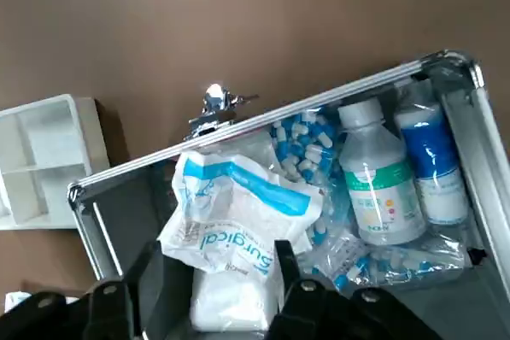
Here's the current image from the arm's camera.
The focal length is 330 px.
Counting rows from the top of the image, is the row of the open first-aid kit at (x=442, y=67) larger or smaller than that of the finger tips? The row number is smaller for the open first-aid kit at (x=442, y=67).
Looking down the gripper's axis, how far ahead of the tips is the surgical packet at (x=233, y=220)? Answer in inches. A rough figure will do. About 2 inches, forward only.
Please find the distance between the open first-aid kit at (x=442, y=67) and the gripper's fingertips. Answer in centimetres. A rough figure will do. Distance is 13 centimetres.
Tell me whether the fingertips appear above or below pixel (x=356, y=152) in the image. The fingertips appear below pixel (x=356, y=152) in the image.
